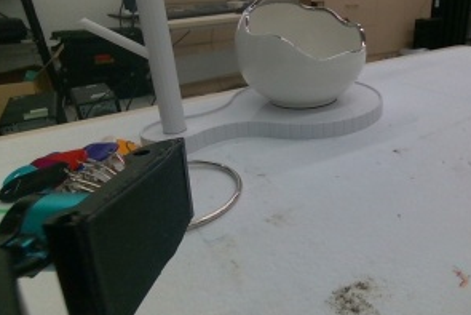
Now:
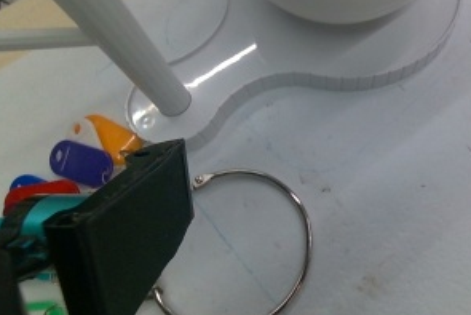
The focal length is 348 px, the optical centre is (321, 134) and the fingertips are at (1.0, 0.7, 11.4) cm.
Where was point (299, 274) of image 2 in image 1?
[224, 206]
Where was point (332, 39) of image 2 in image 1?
[292, 113]
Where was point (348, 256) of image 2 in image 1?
[265, 205]
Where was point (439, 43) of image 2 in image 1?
[361, 116]
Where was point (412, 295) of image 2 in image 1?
[312, 227]
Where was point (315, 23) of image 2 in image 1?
[283, 108]
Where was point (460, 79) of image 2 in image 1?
[378, 137]
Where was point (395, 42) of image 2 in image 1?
[332, 114]
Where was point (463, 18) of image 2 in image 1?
[385, 116]
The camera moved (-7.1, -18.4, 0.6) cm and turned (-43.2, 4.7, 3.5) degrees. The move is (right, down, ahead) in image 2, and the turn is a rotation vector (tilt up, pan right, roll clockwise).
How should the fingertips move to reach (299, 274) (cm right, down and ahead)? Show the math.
Match in image 1: (224, 206)
Lens distortion: small
Corrected for the turn = (224, 206) rotated by (43.2, -4.7, -3.5) degrees = (171, -73)
Disparity in y = -73 - 274 = -347 px
Pixels from centre = -73 - 134 = -207 px
Depth = (focal length × move down - pixels from centre × move ahead) / disparity = (348 × (-18.4) - (-207) × 0.6) / (-347) = (-6403.2 - (-124.2)) / (-347) = -6279 / (-347) = 18.1 cm
Right of the camera = (x - centre x) × depth / focal length = (299 - 321) × 18.1 / 348 = -1.1 cm
Down from the camera = (y - centre y) × depth / focal length = (274 - 134) × 18.1 / 348 = 7.3 cm
Offset = (right, down, depth) - fingertips = (-1.1, 7.3, 18.1) - (1.0, 0.7, 11.4) = (-2.1, 6.6, 6.7) cm
Between the fingers? no
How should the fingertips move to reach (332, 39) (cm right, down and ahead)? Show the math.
Match in image 1: (292, 113)
Lens distortion: small
Corrected for the turn = (292, 113) rotated by (43.2, -4.7, -3.5) degrees = (229, -233)
Disparity in y = -233 - 39 = -272 px
Pixels from centre = -233 - 134 = -367 px
Depth = (focal length × move down - pixels from centre × move ahead) / disparity = (348 × (-18.4) - (-367) × 0.6) / (-272) = (-6403.2 - (-220.2)) / (-272) = -6183 / (-272) = 22.7 cm
Right of the camera = (x - centre x) × depth / focal length = (332 - 321) × 22.7 / 348 = 0.7 cm
Down from the camera = (y - centre y) × depth / focal length = (39 - 134) × 22.7 / 348 = -6.2 cm
Offset = (right, down, depth) - fingertips = (0.7, -6.2, 22.7) - (1.0, 0.7, 11.4) = (-0.3, -6.9, 11.3) cm
Between the fingers? no
